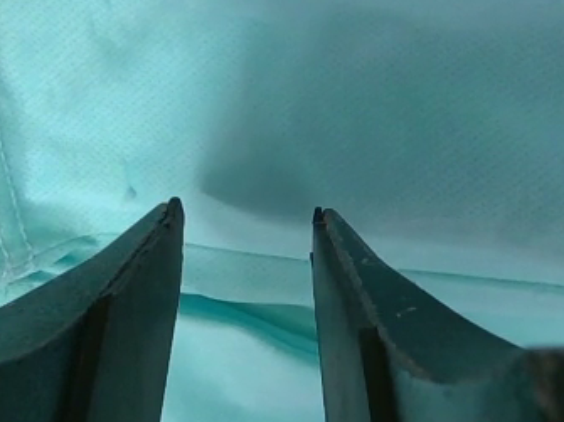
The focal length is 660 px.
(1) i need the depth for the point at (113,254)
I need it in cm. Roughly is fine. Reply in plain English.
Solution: The depth of the point at (113,254) is 11 cm.
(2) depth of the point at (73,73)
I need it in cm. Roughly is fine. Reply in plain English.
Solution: The point at (73,73) appears at a camera distance of 16 cm.
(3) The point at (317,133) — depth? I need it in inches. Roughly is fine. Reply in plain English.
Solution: Seen from the camera, the point at (317,133) lies at a depth of 6 in.
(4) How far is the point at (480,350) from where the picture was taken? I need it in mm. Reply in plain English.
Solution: The point at (480,350) lies at roughly 73 mm from the camera.
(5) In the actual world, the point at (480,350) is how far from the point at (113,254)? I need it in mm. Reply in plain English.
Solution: The distance from the point at (480,350) to the point at (113,254) is 62 mm.
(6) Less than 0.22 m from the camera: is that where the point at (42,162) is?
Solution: Yes.
